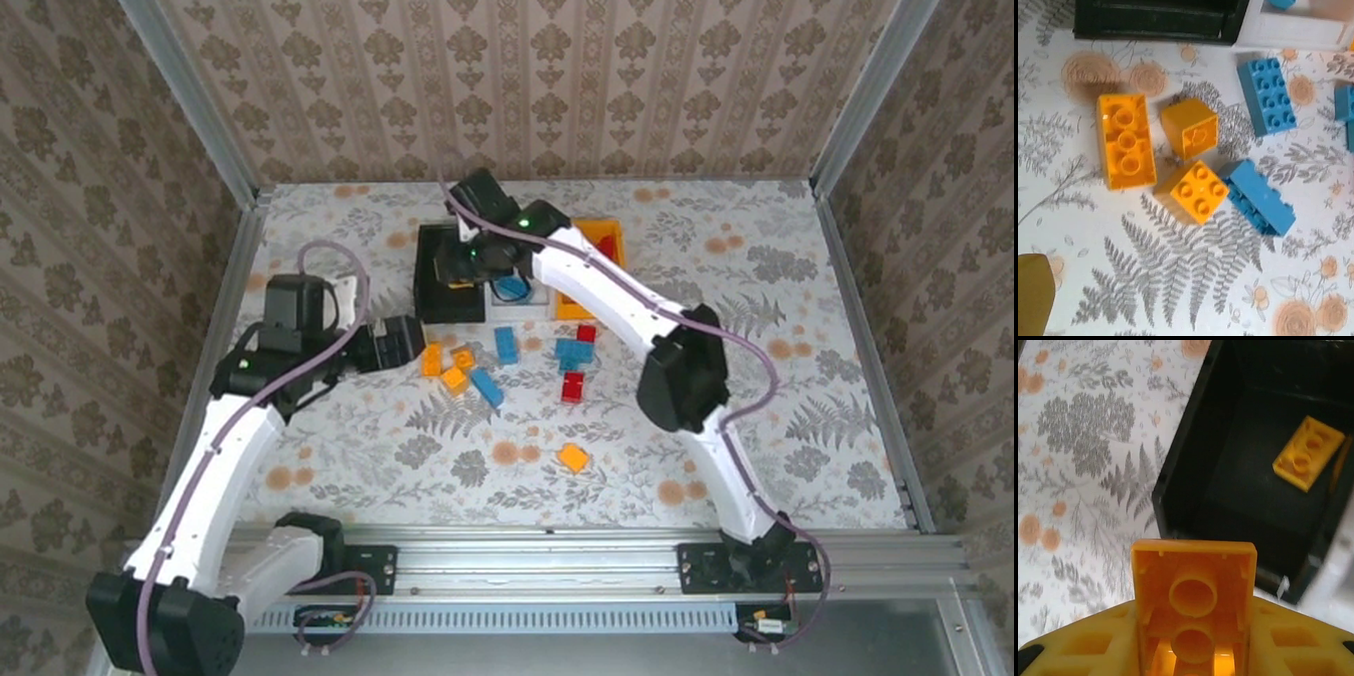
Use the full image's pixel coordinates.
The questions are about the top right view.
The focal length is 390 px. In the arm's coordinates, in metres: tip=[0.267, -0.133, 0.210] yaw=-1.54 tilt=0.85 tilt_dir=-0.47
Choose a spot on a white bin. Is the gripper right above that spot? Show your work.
White bin: pixel (1311, 34)
Going straight down, the gripper lands at: (1099, 247)
Error right in the picture ≈ 0.157 m
Error up in the picture ≈ 0.173 m
Picture right, in the arm's axes = (cos(yaw), sin(yaw)) = (cos(-1.54), sin(-1.54)) = (0.031, -1.000)
Picture up, in the arm's axes = (-sin(yaw), cos(yaw)) = (1.000, 0.031)
Move = error right × picture right + error up × picture up = 0.157 × (0.031, -1.000) + 0.173 × (1.000, 0.031) = (0.178, -0.152) m
Target = tip + move = (0.267, -0.133) + (0.178, -0.152) = (0.445, -0.285) m
Length of the move = √(0.178² + (-0.152)²) = 0.234 m
Lined up (within 0.02 m)? 0.234 ≥ 0.02, so no
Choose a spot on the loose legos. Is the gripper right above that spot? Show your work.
Loose legos: pixel (1267, 94)
Going straight down, the gripper lands at: (1099, 247)
Error right in the picture ≈ 0.124 m
Error up in the picture ≈ 0.119 m
Picture right, in the arm's axes = (cos(yaw), sin(yaw)) = (cos(-1.54), sin(-1.54)) = (0.031, -1.000)
Picture up, in the arm's axes = (-sin(yaw), cos(yaw)) = (1.000, 0.031)
Move = error right × picture right + error up × picture up = 0.124 × (0.031, -1.000) + 0.119 × (1.000, 0.031) = (0.123, -0.120) m
Target = tip + move = (0.267, -0.133) + (0.123, -0.120) = (0.390, -0.253) m
Length of the move = √(0.123² + (-0.120)²) = 0.172 m
Lined up (within 0.02 m)? 0.172 ≥ 0.02, so no
